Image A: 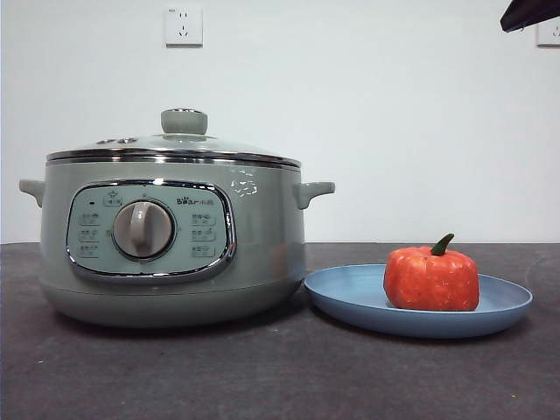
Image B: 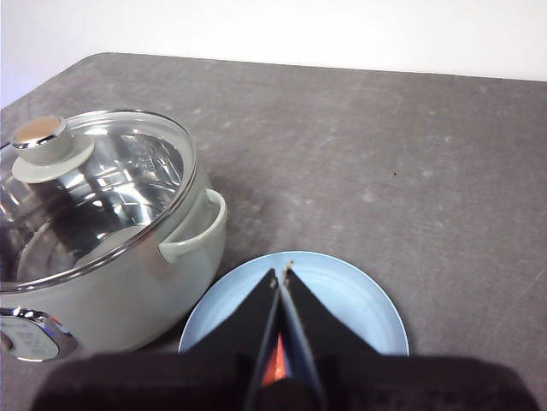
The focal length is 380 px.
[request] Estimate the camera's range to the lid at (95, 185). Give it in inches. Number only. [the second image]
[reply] 17.6
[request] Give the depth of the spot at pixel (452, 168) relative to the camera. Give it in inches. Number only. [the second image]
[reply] 19.9
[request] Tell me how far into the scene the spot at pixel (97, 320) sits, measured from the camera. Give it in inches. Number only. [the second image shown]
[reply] 12.3
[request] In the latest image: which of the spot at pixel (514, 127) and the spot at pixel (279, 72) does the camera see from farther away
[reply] spot at pixel (279, 72)
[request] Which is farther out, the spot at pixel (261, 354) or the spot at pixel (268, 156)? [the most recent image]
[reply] spot at pixel (268, 156)
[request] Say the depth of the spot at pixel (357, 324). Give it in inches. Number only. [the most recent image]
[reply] 14.4
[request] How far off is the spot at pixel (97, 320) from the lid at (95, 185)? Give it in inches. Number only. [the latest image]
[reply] 7.5
